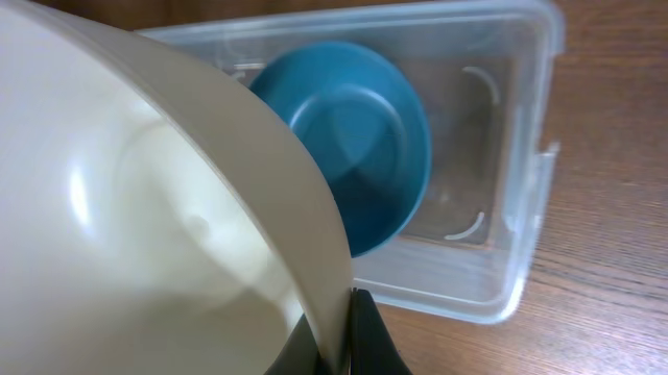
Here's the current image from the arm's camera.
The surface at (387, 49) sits 299 millimetres from the camera.
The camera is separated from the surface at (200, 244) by 154 millimetres.
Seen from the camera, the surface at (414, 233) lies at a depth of 317 millimetres.
